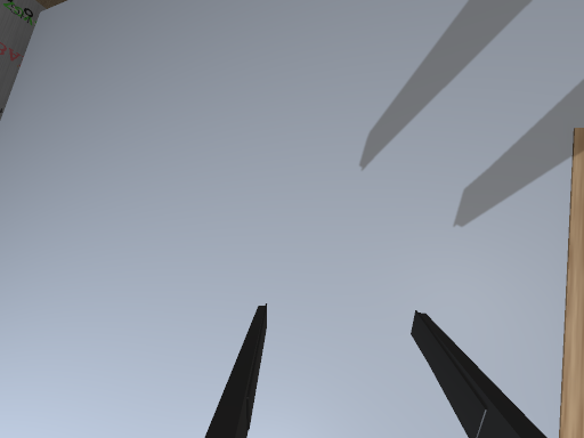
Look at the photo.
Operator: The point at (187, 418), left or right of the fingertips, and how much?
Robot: 93 millimeters left
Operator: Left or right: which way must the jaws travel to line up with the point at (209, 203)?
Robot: left
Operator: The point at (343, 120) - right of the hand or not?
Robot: yes
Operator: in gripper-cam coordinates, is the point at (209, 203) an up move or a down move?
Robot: up
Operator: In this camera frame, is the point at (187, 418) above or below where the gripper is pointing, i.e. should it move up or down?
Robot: down
